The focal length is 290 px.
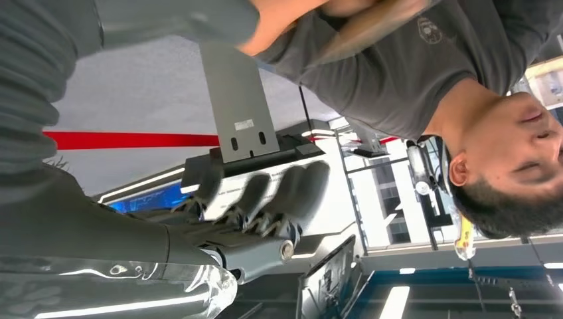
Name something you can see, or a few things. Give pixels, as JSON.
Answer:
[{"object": "blurred brown strip", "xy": [372, 20]}]

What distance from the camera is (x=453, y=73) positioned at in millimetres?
421

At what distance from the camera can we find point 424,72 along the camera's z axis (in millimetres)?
418

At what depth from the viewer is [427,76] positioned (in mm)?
418
